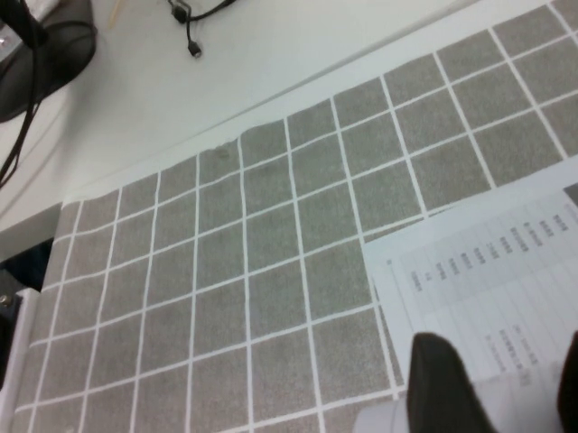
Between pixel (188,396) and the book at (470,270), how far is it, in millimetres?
171 mm
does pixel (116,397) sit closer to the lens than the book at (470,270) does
no
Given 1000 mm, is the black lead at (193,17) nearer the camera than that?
yes
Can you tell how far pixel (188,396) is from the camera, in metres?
0.315 m
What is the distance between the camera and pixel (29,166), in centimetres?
57.8 cm
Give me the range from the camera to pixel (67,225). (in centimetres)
46.4 cm
